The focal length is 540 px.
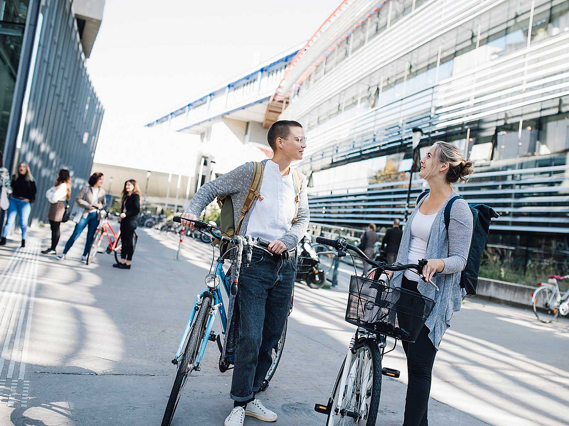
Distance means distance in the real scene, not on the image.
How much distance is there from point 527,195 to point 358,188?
31.3 feet

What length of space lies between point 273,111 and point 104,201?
36097 mm

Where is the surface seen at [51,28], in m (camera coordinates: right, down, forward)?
(-6.11, -4.84, 14.21)

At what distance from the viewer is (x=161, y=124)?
78.3m

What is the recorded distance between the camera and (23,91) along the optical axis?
1243 centimetres

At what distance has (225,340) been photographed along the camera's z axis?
336 cm

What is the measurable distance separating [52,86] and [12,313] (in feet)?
40.5

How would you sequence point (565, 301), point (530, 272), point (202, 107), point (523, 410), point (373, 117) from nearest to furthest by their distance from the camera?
point (523, 410)
point (565, 301)
point (530, 272)
point (373, 117)
point (202, 107)

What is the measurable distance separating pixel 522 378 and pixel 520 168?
31.1 ft

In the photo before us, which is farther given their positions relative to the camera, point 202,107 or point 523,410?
point 202,107

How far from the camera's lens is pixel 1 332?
4495 mm

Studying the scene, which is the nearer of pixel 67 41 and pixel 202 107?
pixel 67 41

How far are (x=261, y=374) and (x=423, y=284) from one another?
1.25m

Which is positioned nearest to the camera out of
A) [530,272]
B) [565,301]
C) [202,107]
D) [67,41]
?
[565,301]

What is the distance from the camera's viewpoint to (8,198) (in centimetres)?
1028

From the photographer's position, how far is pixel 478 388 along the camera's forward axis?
4.81 m

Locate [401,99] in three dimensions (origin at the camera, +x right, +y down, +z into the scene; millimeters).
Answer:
(4124, -3993, 19033)

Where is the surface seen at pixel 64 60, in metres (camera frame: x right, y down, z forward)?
(-6.96, -4.84, 17.11)

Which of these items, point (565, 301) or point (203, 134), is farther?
point (203, 134)

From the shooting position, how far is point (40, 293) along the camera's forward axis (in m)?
6.49

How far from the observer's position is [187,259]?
14.9 m

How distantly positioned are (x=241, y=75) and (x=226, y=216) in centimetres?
4920

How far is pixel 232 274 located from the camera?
321 centimetres
